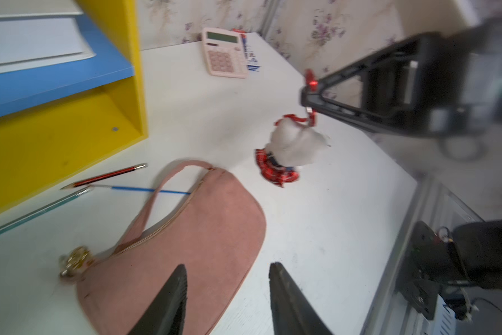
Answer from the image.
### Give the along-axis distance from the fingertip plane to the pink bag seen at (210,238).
Roughly 14.2 cm

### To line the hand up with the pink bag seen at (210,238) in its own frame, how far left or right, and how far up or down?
3.0 cm to the left / 13.2 cm down

